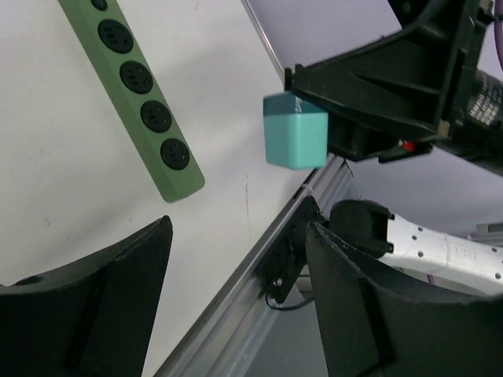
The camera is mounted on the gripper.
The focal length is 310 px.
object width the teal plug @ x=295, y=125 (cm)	3.9
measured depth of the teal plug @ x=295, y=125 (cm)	17.3
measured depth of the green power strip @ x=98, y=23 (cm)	30.7
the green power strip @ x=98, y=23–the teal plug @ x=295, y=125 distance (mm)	259
